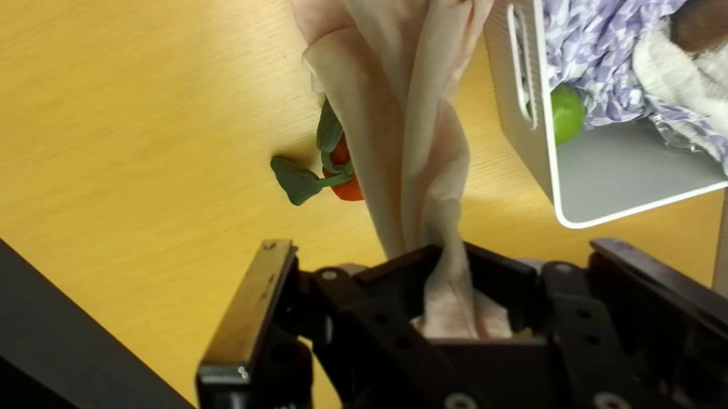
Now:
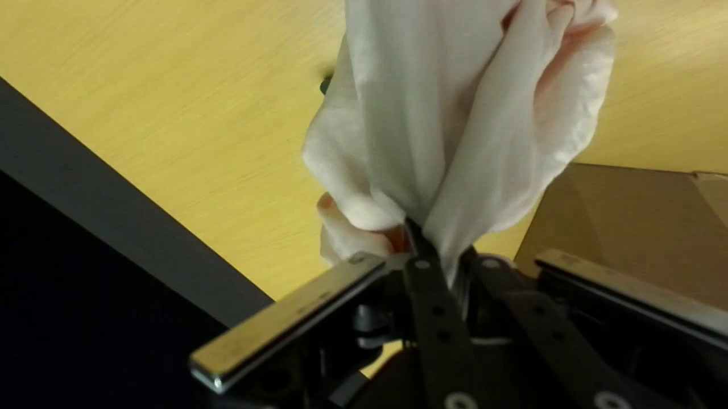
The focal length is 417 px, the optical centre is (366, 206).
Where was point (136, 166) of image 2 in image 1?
[56, 265]
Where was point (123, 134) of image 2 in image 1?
[51, 236]
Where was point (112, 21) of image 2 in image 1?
[71, 148]
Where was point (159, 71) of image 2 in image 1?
[106, 189]
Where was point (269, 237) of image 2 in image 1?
[182, 331]
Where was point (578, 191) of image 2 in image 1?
hidden
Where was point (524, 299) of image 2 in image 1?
on the gripper
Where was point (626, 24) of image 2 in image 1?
[474, 195]
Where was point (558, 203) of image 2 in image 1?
hidden
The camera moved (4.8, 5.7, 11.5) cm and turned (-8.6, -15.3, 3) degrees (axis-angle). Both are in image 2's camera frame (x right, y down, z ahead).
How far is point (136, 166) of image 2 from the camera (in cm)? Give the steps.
Same point in image 1: (56, 265)
Lens distortion: small
Without the rotation = (56, 265) rotated by (8.6, 15.3, -3) degrees = (207, 209)
Parallax in x = 207 − 136 = 71 px
Pixels from centre = 207 − 366 = -159 px
Depth = (focal length × move right − pixels from centre × move ahead) ÷ parallax = (417 × 4.8 − (-159) × 11.5) ÷ 71 = (2001.6 − (-1828.5)) ÷ 71 = 3830.1 ÷ 71 = 53.9 cm
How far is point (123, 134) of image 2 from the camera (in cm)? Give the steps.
Same point in image 1: (51, 236)
Lens distortion: small
Without the rotation = (51, 236) rotated by (8.6, 15.3, -3) degrees = (200, 185)
Parallax in x = 200 − 123 = 77 px
Pixels from centre = 200 − 366 = -166 px
Depth = (focal length × move right − pixels from centre × move ahead) ÷ parallax = (417 × 4.8 − (-166) × 11.5) ÷ 77 = (2001.6 − (-1909)) ÷ 77 = 3910.6 ÷ 77 = 50.8 cm
